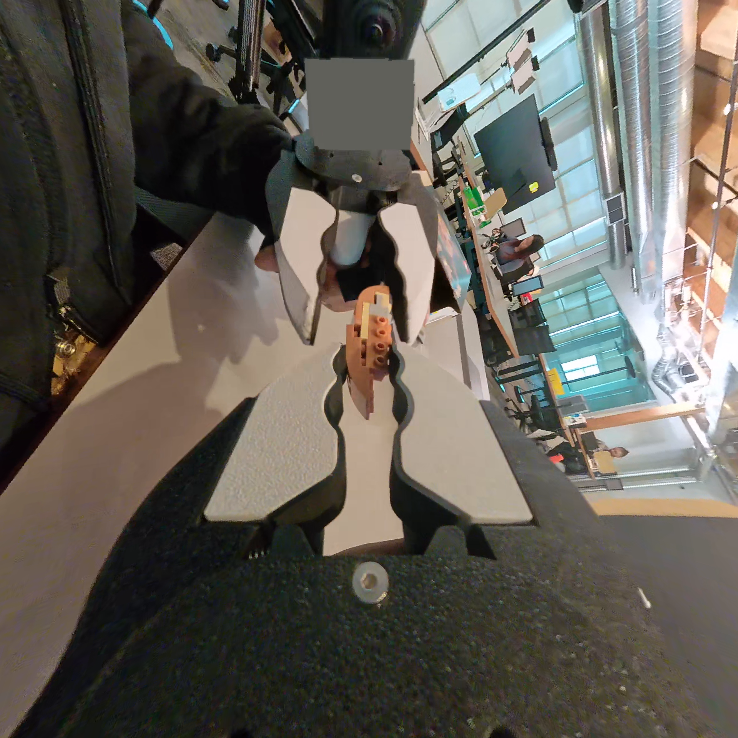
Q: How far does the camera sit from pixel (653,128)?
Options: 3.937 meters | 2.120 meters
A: 3.937 meters
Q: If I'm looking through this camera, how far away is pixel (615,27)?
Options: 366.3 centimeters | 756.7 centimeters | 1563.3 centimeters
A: 366.3 centimeters
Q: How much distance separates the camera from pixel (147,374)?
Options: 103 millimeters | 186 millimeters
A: 186 millimeters
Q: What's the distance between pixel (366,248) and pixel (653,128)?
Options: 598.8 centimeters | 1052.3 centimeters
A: 598.8 centimeters
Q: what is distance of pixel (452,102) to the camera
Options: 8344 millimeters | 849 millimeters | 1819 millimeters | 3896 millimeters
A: 1819 millimeters
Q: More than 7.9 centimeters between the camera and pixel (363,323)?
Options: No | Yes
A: Yes
